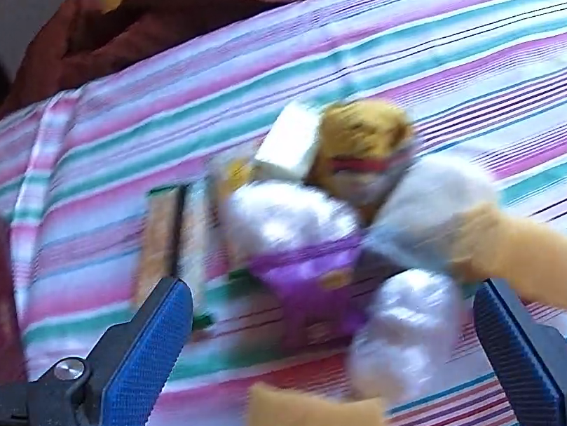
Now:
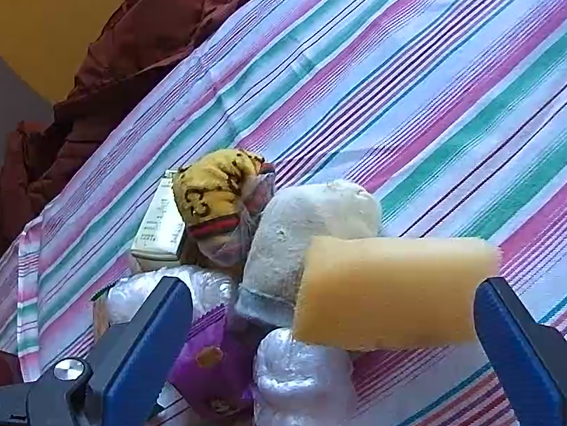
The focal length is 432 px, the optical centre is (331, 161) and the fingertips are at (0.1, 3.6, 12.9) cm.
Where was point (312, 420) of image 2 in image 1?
[425, 356]
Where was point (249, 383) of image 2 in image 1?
[354, 315]
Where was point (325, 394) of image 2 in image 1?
[441, 335]
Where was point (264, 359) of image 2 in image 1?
[398, 293]
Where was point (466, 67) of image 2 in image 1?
out of view
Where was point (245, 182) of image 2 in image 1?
[401, 138]
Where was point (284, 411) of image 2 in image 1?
[406, 343]
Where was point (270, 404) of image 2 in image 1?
[389, 334]
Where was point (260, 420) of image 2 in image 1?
[362, 349]
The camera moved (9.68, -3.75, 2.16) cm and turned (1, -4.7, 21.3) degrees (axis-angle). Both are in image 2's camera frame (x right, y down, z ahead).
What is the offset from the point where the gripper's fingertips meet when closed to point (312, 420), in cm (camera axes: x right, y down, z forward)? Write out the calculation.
In image 1: (425, 356)
Lens distortion: too large to triangulate
Depth ≈ 15.4 cm
Right of the camera ≈ -0.7 cm
Down from the camera ≈ 10.6 cm
Offset = (right, down, depth) − fingertips = (-0.7, 10.6, 15.4) − (0.1, 3.6, 12.9) = (-0.8, 7.0, 2.5) cm
Between the fingers? no
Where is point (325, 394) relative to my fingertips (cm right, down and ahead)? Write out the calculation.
In image 1: (441, 335)
Lens distortion: too large to triangulate
Depth ≈ 15.8 cm
Right of the camera ≈ -0.2 cm
Down from the camera ≈ 9.5 cm
Offset = (right, down, depth) − fingertips = (-0.2, 9.5, 15.8) − (0.1, 3.6, 12.9) = (-0.3, 5.9, 2.9) cm
Between the fingers? no
